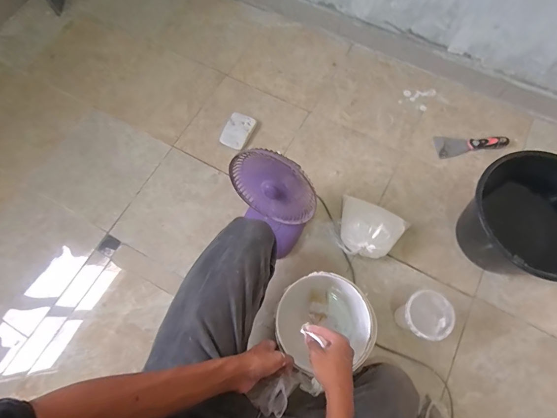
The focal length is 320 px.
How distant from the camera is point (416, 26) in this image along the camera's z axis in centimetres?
91.0

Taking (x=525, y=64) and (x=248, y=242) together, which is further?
(x=525, y=64)

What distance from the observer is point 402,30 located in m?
0.93

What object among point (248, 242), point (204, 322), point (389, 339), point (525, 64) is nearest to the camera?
point (204, 322)

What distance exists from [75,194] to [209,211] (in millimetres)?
378

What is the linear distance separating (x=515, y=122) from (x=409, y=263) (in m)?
0.55

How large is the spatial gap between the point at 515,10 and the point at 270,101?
64.0 centimetres

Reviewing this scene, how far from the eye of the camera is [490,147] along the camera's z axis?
88.4cm

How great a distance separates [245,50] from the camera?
1.00 m

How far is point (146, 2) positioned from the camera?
109.6 cm

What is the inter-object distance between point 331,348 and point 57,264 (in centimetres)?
73.5

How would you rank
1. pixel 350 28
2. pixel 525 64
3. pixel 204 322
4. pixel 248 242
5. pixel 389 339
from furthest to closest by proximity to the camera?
pixel 350 28 > pixel 525 64 > pixel 389 339 > pixel 248 242 > pixel 204 322

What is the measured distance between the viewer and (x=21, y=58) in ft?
3.58

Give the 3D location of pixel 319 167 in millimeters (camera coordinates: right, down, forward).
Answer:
(116, -114, 897)

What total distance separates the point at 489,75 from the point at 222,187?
82.3cm

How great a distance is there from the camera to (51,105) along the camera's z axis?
0.99m

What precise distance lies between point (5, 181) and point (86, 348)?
567 mm

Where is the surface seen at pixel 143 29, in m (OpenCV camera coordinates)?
(-0.450, -0.597, 1.080)

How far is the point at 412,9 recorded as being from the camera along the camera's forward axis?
0.88 meters

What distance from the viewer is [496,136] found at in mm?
891

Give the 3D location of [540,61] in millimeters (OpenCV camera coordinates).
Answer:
(676, -379, 827)

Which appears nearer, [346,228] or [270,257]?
[270,257]

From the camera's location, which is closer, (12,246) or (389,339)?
(389,339)
